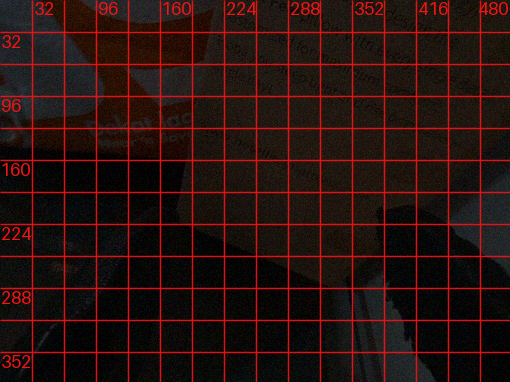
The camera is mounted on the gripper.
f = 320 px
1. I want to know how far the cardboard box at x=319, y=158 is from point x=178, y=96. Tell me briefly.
Best guess: 138 mm.
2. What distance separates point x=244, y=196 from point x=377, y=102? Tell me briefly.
Around 134 mm.
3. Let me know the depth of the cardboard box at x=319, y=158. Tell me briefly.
Approximately 236 mm.
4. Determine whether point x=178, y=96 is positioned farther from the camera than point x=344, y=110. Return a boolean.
true
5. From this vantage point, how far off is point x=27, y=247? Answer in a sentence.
Point x=27, y=247 sits about 273 mm away.
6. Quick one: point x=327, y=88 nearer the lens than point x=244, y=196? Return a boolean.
true
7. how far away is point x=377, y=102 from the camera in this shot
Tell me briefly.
199 mm or so.
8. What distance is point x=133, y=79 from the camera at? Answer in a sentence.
I'd estimate 270 mm.
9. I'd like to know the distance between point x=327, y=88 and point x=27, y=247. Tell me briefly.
Roughly 273 mm in a straight line.
